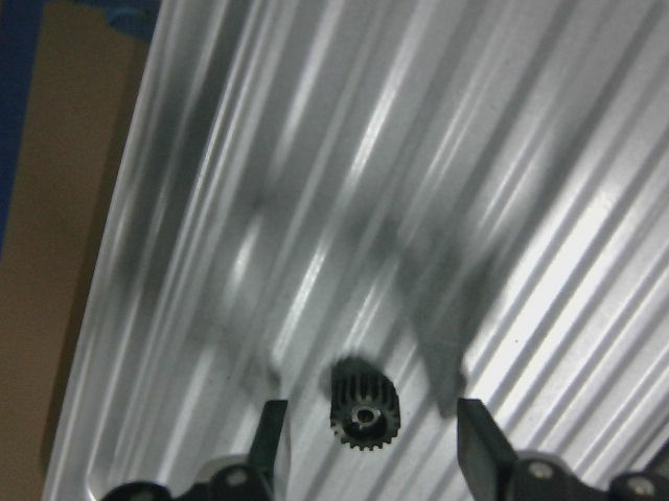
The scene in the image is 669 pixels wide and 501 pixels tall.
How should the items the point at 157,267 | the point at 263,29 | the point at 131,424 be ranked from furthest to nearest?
the point at 131,424
the point at 157,267
the point at 263,29

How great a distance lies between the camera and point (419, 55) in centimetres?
12.0

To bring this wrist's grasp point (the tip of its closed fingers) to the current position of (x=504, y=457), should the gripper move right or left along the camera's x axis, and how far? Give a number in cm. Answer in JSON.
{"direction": "right", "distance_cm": 2.9}

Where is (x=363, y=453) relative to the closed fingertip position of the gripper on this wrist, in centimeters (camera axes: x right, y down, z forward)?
(-0.3, 1.1, 0.5)

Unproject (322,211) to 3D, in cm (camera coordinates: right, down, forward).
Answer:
(-0.4, -1.1, 13.4)

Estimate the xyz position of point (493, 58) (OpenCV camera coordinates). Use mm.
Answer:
(39, -47, 120)

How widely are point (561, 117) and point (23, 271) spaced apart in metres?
0.157

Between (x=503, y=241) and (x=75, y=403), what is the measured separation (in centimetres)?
14.2

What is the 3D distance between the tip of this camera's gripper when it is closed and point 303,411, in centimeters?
2.3

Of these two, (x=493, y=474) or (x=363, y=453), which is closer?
(x=493, y=474)

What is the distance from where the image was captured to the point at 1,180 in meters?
0.133

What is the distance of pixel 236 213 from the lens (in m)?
0.135

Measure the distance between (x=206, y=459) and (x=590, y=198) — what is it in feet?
0.482

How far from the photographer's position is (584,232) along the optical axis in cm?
13.6

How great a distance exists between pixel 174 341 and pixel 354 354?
0.056 meters

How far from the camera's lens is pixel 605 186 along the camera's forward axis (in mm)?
131

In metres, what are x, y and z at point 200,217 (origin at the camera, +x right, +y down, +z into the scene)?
(-0.038, -0.009, 0.135)

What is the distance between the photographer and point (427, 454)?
0.541ft

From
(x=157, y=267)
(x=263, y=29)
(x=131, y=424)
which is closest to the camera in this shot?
(x=263, y=29)

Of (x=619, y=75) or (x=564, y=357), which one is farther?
(x=564, y=357)

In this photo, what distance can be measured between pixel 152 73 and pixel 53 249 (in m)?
0.060

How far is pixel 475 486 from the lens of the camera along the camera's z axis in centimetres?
13.7

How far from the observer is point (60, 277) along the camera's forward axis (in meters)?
0.144

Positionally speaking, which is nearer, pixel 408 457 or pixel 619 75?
pixel 619 75

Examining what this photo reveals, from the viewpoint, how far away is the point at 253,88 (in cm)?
12.2

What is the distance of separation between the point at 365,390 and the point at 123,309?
0.250 ft
